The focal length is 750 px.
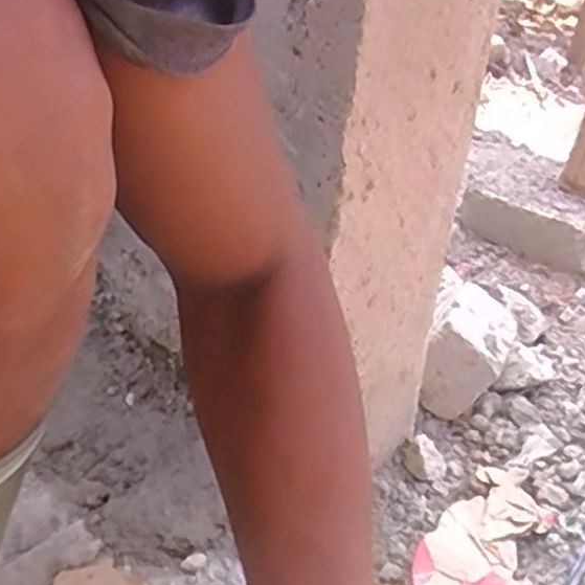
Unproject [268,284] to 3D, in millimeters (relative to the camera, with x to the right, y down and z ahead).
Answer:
(-10, -4, 305)

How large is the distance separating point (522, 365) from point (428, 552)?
23.8 centimetres

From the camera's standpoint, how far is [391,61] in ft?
1.32

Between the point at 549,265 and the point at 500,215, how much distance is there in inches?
3.62

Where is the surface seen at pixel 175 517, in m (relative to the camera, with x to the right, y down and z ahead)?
(-0.087, 0.167, 0.568)

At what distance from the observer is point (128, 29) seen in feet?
0.65

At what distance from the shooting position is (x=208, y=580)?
54.6 cm

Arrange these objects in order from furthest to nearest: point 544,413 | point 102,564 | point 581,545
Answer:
point 544,413 → point 581,545 → point 102,564

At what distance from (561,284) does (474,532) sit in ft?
1.20

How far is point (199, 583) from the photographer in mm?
545

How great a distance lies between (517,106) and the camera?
1389 mm

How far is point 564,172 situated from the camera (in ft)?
3.09

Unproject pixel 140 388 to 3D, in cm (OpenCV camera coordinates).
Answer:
(-13.9, 8.8, 69.7)

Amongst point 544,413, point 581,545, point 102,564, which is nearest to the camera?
point 102,564

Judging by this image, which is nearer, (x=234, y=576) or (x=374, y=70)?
(x=374, y=70)

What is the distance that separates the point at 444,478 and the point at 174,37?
55.1cm

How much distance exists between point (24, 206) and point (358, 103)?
265mm

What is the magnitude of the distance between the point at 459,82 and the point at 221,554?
372mm

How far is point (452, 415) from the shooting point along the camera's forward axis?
726 millimetres

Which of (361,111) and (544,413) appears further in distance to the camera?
(544,413)

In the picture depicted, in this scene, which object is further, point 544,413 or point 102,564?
point 544,413

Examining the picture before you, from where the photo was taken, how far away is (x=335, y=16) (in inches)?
15.37

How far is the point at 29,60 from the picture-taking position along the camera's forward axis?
0.17 meters
